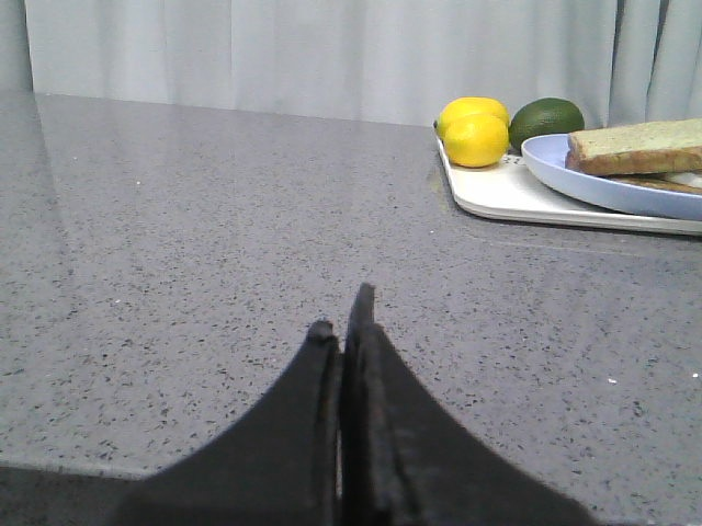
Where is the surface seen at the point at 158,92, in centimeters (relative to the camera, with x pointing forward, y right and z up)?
(77.8, -27.8, 21.0)

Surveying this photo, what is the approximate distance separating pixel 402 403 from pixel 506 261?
0.985ft

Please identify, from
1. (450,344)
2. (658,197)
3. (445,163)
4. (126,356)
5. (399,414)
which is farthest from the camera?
(445,163)

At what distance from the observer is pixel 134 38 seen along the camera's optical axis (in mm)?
748

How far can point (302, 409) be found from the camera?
0.259 feet

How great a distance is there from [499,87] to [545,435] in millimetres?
619

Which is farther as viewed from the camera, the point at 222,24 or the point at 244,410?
the point at 222,24

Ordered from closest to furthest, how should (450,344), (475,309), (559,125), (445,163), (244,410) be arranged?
(244,410) < (450,344) < (475,309) < (445,163) < (559,125)

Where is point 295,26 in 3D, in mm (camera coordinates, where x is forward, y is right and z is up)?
(726, -76, 285)

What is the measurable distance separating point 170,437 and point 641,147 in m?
0.435

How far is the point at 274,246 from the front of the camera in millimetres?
369

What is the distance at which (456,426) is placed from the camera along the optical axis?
0.254 ft

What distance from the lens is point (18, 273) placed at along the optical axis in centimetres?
31.3

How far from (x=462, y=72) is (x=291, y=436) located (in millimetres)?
739

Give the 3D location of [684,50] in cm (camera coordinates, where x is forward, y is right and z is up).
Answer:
(70.7, 43.5, 24.5)

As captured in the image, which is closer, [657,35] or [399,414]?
[399,414]

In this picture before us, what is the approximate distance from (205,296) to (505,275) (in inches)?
7.34

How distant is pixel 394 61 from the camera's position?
0.746 m

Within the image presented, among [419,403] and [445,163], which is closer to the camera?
[419,403]

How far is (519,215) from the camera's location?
17.00 inches

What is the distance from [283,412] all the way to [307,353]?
0.077 feet

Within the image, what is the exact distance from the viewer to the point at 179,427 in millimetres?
210

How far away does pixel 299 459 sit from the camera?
6.5 centimetres
